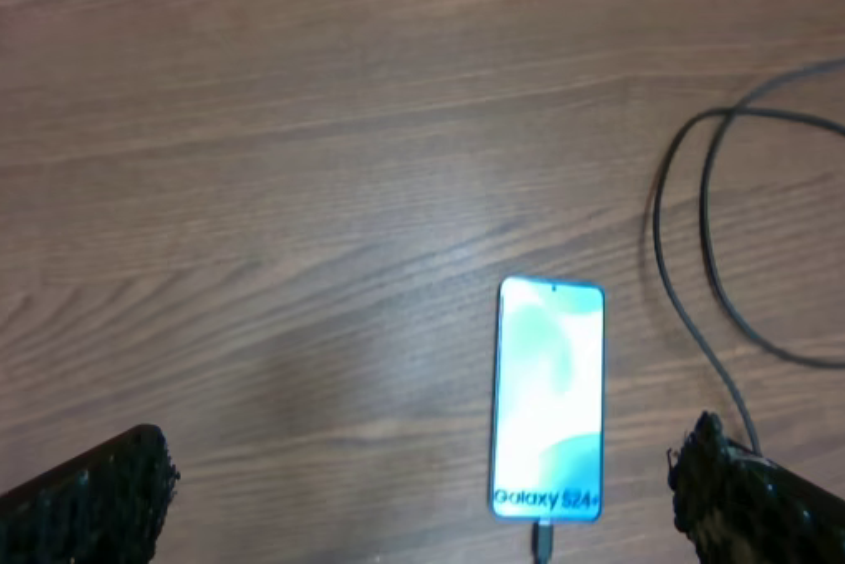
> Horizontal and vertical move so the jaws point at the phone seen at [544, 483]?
7.3 centimetres right and 21.2 centimetres down.
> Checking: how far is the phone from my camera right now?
Its depth is about 35.3 centimetres.
